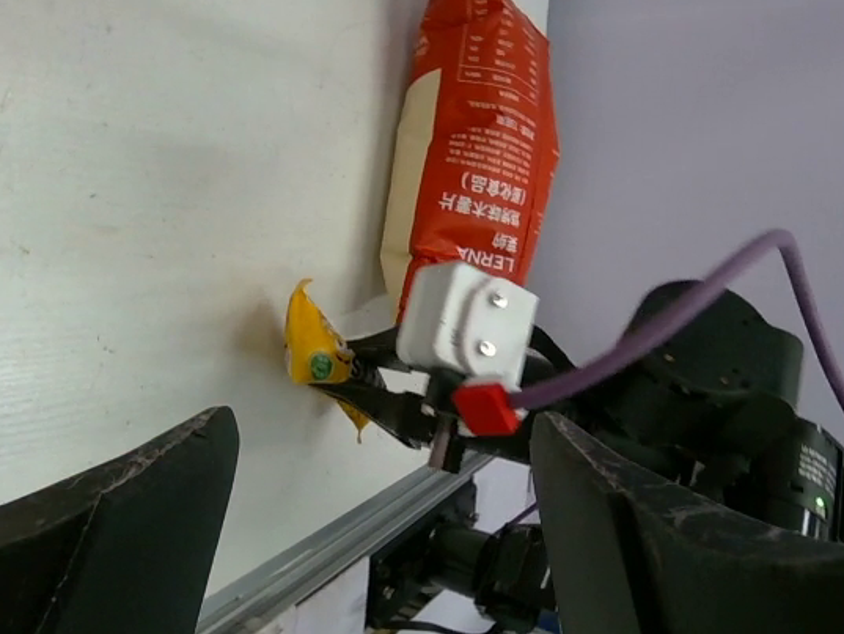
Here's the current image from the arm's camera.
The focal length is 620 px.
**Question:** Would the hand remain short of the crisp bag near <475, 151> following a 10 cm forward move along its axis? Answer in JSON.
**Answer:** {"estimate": true}

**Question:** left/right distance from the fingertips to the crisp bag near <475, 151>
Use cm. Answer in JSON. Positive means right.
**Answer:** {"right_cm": 5.1}

